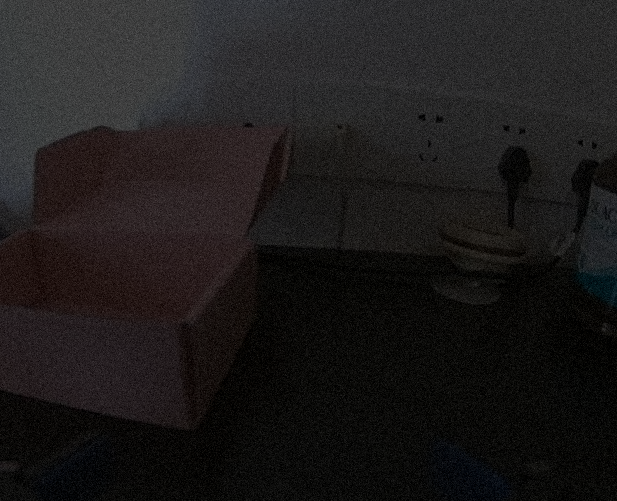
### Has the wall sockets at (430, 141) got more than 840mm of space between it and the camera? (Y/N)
N

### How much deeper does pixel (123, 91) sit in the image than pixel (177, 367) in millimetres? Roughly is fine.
258

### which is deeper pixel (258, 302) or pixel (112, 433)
pixel (258, 302)

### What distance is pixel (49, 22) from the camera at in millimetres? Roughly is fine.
434

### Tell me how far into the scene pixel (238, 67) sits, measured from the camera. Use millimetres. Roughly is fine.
446

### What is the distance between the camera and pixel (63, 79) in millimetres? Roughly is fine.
453

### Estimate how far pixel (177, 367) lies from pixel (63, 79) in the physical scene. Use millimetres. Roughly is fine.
403

